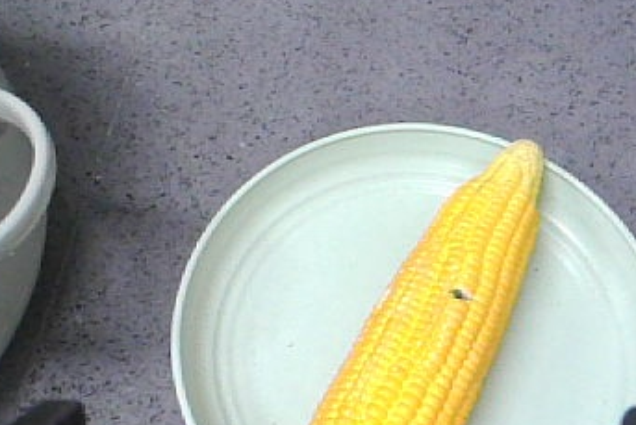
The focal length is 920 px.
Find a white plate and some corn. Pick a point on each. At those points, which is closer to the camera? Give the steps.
White plate: at (303, 251), depth ≈ 39.5 cm
Corn: at (388, 420), depth ≈ 31.7 cm
Depths: 31.7 < 39.5
Closer to the camera: corn
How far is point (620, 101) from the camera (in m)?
0.458
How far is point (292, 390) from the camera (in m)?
0.367
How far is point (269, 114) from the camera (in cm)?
44.6
